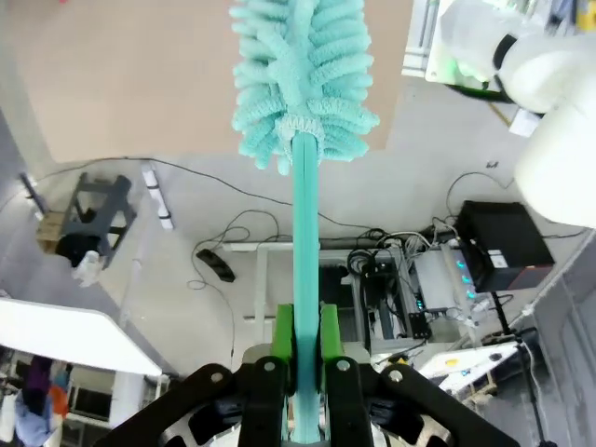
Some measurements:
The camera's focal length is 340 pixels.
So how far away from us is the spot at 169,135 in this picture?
49.5 centimeters.
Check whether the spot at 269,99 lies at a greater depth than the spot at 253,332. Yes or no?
No.
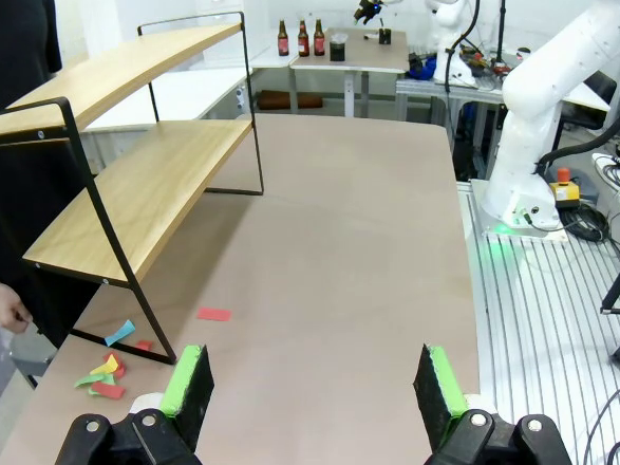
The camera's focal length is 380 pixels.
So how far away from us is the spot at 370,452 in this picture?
37.5 centimeters.
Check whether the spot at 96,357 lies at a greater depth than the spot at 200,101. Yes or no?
No.
